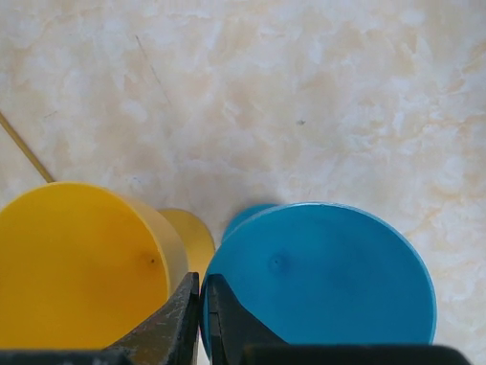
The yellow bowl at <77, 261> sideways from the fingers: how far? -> 64 mm left.
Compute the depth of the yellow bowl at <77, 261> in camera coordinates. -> Roughly 186 mm.
